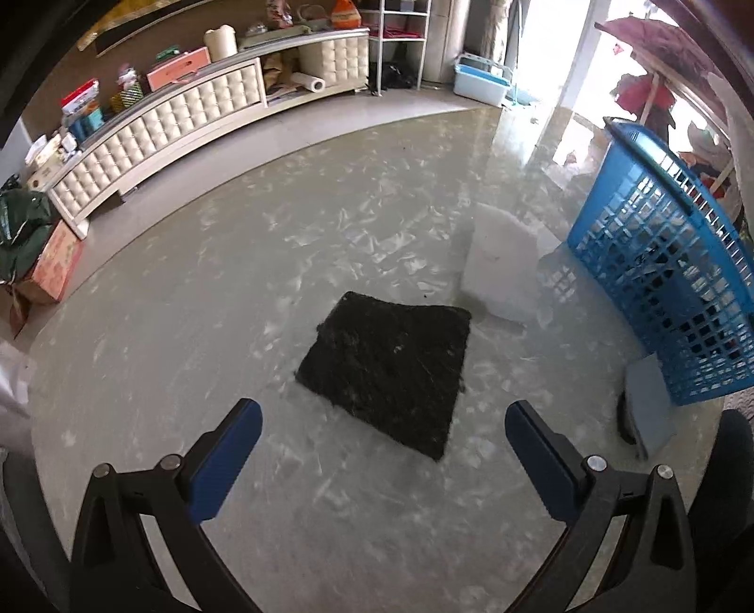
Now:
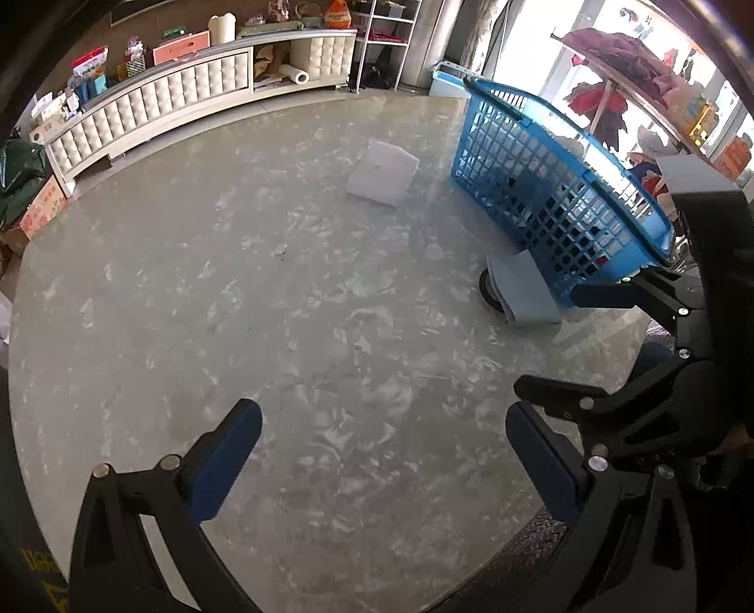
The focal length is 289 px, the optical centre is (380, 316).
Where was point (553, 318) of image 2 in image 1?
[670, 432]
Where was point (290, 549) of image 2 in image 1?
out of view
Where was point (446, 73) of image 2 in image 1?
[469, 66]
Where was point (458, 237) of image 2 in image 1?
[596, 354]
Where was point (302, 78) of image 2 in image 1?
[318, 85]
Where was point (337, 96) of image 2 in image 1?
[359, 104]
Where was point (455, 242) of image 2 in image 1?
[595, 362]
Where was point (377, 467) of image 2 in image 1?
out of view
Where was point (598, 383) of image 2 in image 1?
[691, 477]
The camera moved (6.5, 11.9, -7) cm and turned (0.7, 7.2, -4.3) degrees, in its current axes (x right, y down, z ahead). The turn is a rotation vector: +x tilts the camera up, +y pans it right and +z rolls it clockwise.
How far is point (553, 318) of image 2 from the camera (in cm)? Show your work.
Match in image 1: (670, 432)
Lens distortion: too large to triangulate
Depth ≈ 23.1 cm
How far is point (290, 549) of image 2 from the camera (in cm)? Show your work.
Match in image 1: out of view, so can't triangulate
Depth ≈ 12.9 cm
